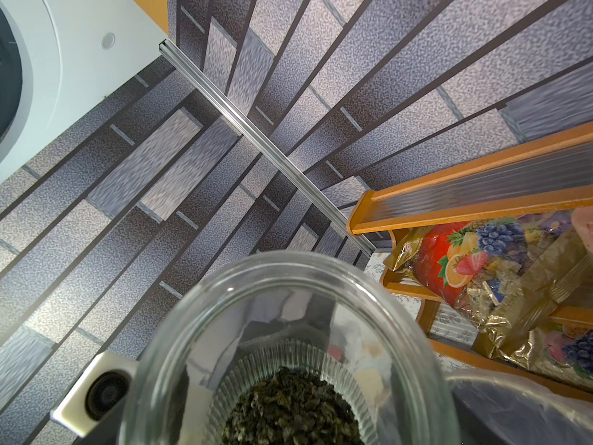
the wooden rack @ <563, 314> distance along gripper axis:
155 millimetres
sideways offset of the wooden rack @ <563, 314> from fingertips:
Right by 321 millimetres
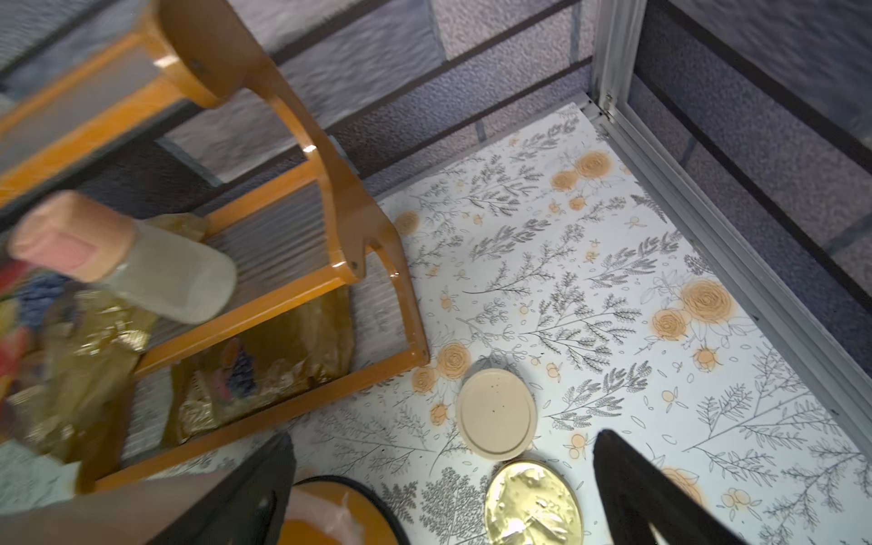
the gold-coloured lid @ <531, 504> distance along gripper axis:
97 millimetres
sideways offset of the gold-coloured lid @ <531, 504> from fingertips:
Right by 80 millimetres
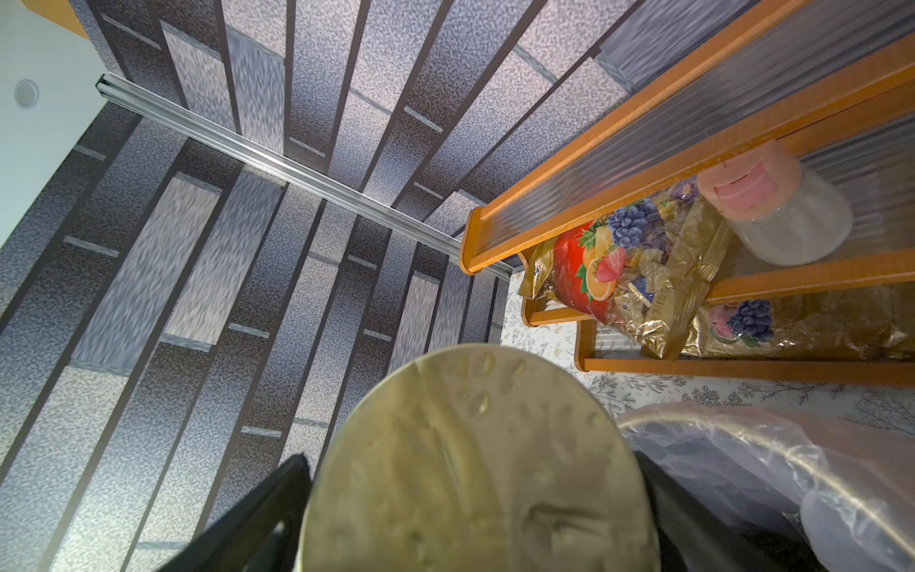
the lid @ <748, 185> distance along gripper axis:
165 millimetres
sideways offset of the lid @ <748, 185> from fingertips:
Right by 195 millimetres
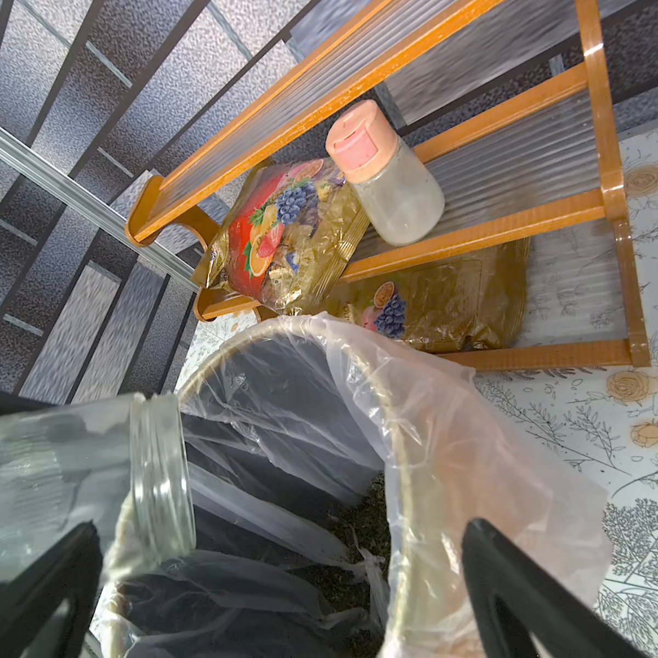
the jar @ <394, 183> distance along gripper axis:
263 millimetres
sideways offset of the jar @ <394, 183> from fingertips:
Right by 95 millimetres
